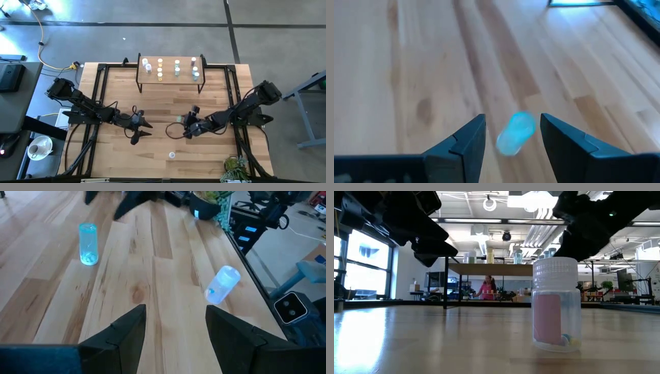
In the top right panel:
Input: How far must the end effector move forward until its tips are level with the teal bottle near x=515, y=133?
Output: 20 millimeters
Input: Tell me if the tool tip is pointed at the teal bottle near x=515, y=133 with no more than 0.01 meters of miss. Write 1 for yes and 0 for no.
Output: 0
